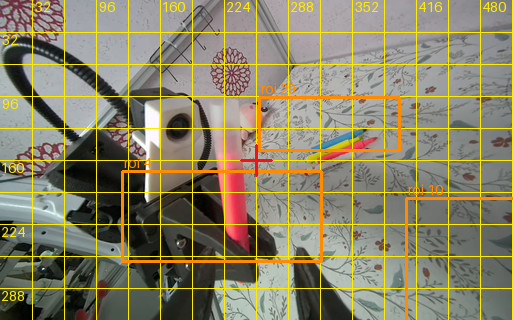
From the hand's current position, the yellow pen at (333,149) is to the right.
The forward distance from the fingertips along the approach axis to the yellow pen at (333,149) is 28.9 cm.
